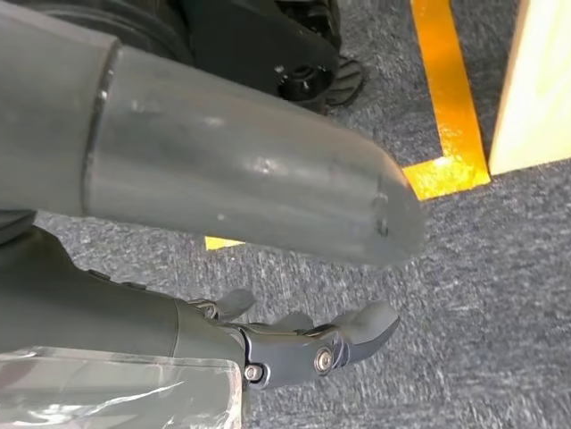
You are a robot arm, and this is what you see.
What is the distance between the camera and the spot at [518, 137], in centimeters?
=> 53.9
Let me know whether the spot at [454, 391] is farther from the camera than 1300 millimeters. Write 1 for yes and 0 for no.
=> 0
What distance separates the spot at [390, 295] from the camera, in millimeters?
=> 742
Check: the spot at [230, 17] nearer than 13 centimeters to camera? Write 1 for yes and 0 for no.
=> 0
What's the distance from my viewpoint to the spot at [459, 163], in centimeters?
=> 73.2
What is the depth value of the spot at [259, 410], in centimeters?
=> 80.7
